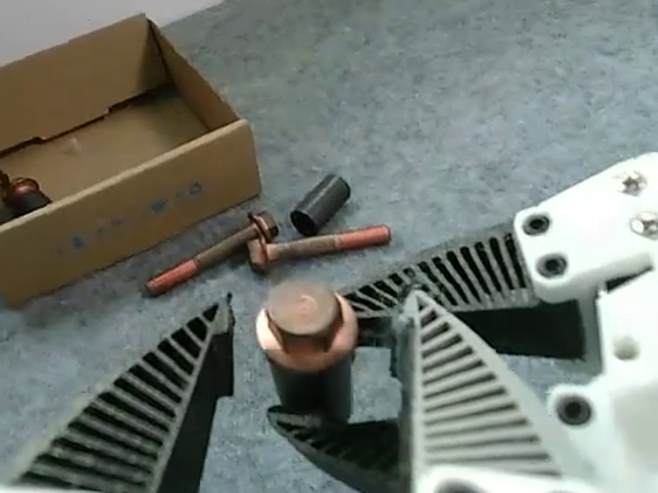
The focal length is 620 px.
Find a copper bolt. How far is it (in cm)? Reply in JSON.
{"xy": [263, 252], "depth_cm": 31.3}
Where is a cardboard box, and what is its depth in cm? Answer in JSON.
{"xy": [136, 149], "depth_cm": 40.6}
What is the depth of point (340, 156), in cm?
38.0
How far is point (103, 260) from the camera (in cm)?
33.4
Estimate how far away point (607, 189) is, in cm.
12.1
